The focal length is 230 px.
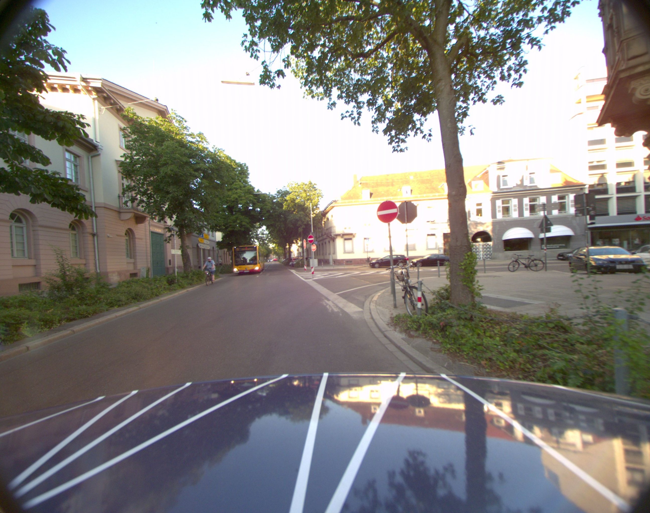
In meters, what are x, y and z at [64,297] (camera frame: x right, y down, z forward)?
(-9.39, 1.39, 8.19)

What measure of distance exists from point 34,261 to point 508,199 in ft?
135

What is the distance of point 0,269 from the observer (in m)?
9.97

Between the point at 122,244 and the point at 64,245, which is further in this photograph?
the point at 122,244

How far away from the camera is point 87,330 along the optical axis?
5.95 m

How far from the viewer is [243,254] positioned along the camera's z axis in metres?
23.0

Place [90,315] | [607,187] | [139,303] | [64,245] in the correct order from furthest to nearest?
1. [607,187]
2. [64,245]
3. [139,303]
4. [90,315]

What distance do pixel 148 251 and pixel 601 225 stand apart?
4705cm

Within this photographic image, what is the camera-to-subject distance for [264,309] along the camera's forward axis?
7.29 metres

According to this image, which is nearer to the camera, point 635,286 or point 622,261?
point 635,286

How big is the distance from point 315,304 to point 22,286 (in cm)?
1423

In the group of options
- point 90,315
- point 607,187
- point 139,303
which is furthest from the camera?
point 607,187

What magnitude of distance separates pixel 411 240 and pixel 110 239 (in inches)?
1175

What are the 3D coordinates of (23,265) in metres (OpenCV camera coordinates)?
(-14.63, 0.30, 11.02)

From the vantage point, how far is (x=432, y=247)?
2973cm

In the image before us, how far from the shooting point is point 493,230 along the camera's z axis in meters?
28.3

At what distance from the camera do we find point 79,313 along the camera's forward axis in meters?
6.87

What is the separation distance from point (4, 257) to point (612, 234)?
5781 cm

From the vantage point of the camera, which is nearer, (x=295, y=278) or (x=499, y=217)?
(x=295, y=278)

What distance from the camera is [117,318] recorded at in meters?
7.09

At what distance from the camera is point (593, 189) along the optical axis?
2689cm

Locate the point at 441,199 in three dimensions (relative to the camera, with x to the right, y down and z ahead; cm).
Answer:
(1474, -766, 2923)

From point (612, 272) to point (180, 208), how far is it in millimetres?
23152
